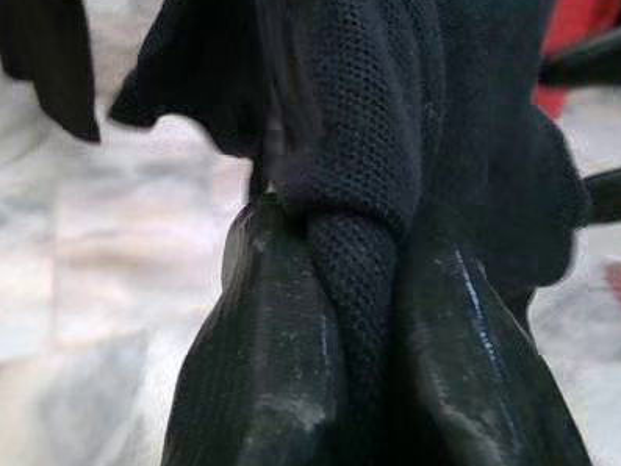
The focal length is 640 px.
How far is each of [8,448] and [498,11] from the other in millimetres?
913

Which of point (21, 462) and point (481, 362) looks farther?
point (21, 462)

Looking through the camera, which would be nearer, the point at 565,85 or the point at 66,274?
the point at 565,85

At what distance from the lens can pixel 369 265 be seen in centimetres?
6.6

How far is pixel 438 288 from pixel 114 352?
3.057ft

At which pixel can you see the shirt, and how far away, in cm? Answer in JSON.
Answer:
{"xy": [335, 10], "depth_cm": 7.3}

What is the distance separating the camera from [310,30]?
0.243 ft

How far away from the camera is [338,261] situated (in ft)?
0.22

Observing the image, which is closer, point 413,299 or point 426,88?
point 413,299

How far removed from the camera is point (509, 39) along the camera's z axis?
113mm

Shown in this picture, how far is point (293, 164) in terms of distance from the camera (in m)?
0.07

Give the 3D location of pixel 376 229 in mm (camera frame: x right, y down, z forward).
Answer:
(7, -1, 69)

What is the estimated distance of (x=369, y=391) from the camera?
6.4 cm

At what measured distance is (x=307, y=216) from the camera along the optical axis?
0.07m

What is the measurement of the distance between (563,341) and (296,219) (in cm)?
102.4

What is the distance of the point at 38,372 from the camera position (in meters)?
0.91

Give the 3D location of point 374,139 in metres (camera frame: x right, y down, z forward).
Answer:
(0.007, -0.010, 0.070)
